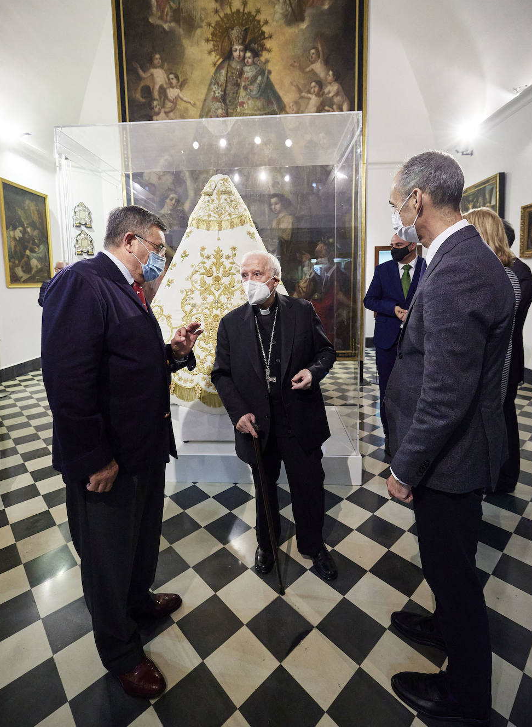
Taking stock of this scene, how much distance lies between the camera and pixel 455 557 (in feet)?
4.19

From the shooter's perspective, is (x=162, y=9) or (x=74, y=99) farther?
(x=74, y=99)

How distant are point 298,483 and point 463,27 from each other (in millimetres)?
7313

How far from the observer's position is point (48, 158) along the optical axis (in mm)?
7925

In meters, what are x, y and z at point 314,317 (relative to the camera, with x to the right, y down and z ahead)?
(0.29, -0.28, 2.19)

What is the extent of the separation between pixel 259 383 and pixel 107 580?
1.11 metres

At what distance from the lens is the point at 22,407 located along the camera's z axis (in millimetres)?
5424

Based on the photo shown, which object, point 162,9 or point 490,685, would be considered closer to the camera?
point 490,685

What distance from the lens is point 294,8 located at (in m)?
5.67

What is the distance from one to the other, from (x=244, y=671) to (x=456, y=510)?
1.21 meters

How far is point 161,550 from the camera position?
2.45m

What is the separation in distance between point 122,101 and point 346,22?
3.74m

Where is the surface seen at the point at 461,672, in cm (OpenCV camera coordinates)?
(71, 113, 134)

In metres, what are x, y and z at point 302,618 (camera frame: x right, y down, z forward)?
(0.19, 1.32, 1.90)

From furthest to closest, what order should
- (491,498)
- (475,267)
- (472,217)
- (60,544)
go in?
1. (491,498)
2. (60,544)
3. (472,217)
4. (475,267)

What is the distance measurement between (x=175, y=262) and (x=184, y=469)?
1813 mm

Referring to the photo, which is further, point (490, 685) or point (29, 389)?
point (29, 389)

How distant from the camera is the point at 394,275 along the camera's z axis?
3.50 metres

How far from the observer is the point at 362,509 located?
287 cm

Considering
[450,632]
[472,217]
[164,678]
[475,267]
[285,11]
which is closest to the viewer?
[475,267]

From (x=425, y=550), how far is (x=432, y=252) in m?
1.08

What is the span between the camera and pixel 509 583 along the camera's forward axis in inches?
83.6

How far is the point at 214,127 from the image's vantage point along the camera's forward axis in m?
3.25
